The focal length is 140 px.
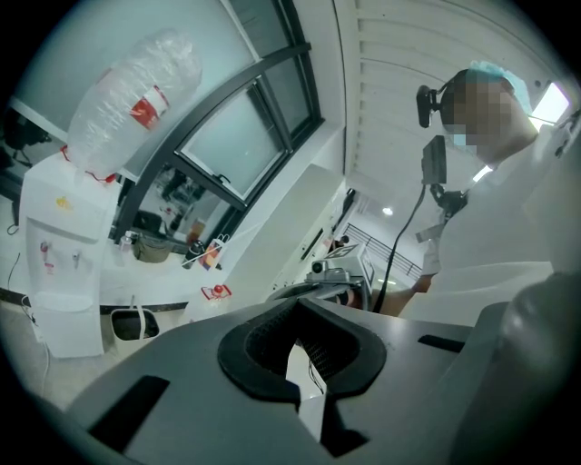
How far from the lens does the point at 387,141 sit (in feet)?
4.868

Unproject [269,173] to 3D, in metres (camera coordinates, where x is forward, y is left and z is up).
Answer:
(1.409, 0.261, 0.645)

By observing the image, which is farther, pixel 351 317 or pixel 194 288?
pixel 194 288

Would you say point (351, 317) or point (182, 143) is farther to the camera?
point (182, 143)

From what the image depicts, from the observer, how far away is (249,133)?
1.015 m

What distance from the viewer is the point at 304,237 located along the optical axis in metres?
1.178

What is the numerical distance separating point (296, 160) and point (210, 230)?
1267mm

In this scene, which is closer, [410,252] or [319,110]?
[319,110]

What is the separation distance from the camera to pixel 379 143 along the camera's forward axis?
5.267ft

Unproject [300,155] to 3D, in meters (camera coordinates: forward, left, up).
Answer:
(1.448, -0.088, 0.877)

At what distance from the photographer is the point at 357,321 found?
6.8 cm

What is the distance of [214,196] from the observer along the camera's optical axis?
135.2 centimetres

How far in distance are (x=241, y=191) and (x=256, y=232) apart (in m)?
0.454

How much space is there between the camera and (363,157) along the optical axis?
6.763ft

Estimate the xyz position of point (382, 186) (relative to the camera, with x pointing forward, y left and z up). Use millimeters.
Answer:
(2380, -1782, 911)

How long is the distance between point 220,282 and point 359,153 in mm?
2752

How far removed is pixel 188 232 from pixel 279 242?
102.2 centimetres

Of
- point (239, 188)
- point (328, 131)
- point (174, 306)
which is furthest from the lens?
point (328, 131)

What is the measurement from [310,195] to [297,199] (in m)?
0.127

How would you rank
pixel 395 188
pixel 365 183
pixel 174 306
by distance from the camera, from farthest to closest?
1. pixel 365 183
2. pixel 395 188
3. pixel 174 306

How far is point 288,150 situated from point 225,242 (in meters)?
1.194

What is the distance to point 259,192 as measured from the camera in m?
1.415

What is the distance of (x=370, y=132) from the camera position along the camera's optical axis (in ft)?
5.030
